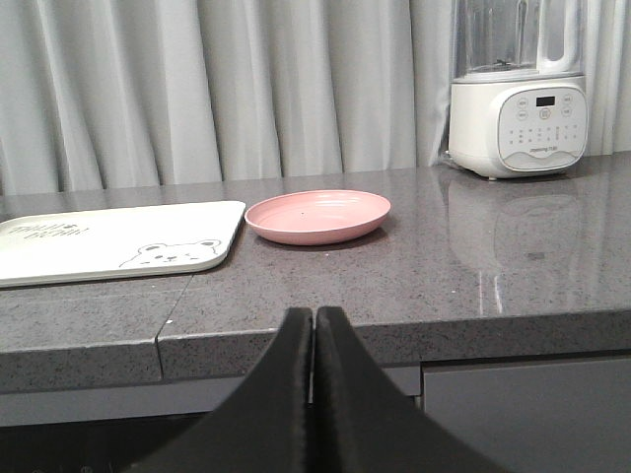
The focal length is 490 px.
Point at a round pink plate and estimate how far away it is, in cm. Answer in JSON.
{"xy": [312, 217], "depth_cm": 71.4}
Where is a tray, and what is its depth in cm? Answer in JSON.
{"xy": [108, 243], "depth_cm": 66.3}
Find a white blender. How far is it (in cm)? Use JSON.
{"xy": [518, 120], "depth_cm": 79.6}
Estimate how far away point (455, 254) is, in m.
0.55
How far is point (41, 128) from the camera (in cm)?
102.3
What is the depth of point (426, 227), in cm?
65.2
